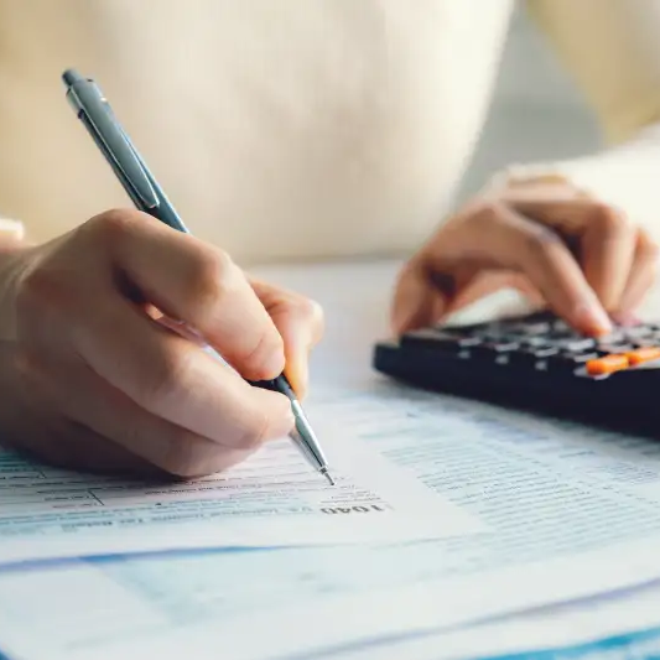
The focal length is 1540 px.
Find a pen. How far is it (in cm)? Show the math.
Location: (166, 214)
Edge pixels: (69, 69), (333, 482)
Size in the image = √((333 − 69)² + (482 − 69)²) = 490 px
True size ≈ 13.2 cm
Distance from the camera = focal length × true size / size in the image = 1540 × 13.2 / 490 = 41.5 cm
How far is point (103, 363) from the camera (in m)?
0.376
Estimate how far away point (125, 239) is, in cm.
37.8
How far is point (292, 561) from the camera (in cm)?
34.1
